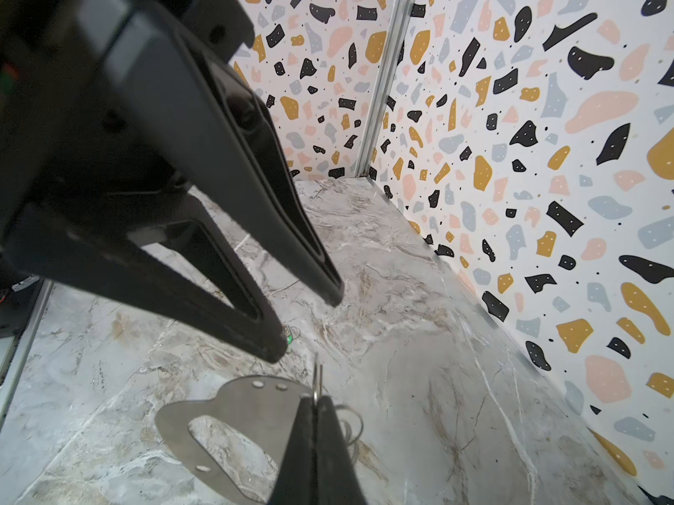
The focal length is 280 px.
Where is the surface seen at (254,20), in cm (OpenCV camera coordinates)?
(-18.2, -47.4, 59.9)

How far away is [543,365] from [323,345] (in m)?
0.385

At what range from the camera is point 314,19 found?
0.637 m

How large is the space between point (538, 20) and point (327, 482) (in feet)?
2.078

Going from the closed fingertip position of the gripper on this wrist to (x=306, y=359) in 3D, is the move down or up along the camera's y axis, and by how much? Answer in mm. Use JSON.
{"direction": "down", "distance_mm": 100}

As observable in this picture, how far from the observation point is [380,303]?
52.9 centimetres

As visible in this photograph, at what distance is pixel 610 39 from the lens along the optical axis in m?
0.394

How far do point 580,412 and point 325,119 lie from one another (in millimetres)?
779

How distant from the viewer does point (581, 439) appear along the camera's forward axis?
0.432 metres

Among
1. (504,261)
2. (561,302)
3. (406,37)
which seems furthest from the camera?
(406,37)

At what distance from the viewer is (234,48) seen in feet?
0.300

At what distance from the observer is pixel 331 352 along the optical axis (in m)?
0.440

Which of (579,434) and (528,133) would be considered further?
(528,133)

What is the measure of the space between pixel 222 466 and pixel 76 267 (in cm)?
33.0

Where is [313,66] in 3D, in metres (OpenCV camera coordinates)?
(-0.062, -0.433, 0.695)

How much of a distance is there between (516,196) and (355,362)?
15.33 inches

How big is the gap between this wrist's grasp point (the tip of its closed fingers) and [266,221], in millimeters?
61

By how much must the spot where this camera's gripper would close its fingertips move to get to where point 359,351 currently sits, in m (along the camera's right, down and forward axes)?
(0.041, 0.096, 0.356)

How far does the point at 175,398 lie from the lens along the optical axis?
0.345 metres

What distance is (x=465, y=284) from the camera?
64.0 centimetres

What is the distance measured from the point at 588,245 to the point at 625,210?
6.0 centimetres

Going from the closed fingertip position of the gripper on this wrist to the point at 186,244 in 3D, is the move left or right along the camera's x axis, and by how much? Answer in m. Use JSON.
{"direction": "left", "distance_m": 0.056}

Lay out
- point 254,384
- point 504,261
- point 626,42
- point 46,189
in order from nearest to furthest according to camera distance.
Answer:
1. point 46,189
2. point 254,384
3. point 626,42
4. point 504,261

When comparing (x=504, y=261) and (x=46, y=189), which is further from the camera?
(x=504, y=261)

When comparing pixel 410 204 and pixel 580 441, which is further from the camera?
pixel 410 204

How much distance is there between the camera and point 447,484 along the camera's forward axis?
352mm

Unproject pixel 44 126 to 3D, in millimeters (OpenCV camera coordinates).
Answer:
(-66, -26, 58)
